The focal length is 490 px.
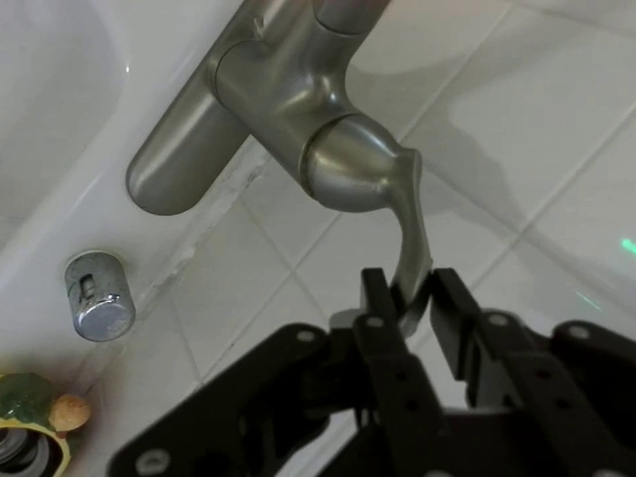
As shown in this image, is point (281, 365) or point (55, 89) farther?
point (55, 89)

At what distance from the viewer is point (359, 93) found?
0.357 m

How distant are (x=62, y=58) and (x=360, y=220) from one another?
33.5 cm

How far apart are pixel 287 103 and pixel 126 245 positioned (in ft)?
0.692

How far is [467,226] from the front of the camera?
26.2 centimetres

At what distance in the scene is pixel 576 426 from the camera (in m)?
0.081

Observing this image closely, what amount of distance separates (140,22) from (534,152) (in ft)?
0.871

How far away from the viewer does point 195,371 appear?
372mm

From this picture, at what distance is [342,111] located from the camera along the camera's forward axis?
24.3 centimetres

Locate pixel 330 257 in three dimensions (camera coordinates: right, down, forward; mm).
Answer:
(9, 13, 321)

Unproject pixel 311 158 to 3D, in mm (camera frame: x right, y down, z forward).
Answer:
(-3, -39, 238)

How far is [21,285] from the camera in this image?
0.376 metres

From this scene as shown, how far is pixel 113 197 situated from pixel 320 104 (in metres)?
0.202

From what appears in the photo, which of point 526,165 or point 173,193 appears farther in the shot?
point 173,193

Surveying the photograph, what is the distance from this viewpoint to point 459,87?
11.82 inches

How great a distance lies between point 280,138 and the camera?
0.851 feet

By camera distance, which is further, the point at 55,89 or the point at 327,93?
the point at 55,89

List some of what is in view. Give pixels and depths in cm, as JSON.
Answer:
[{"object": "chrome cap", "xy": [99, 299], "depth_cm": 34.7}, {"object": "lever", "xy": [411, 241], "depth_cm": 18.5}]
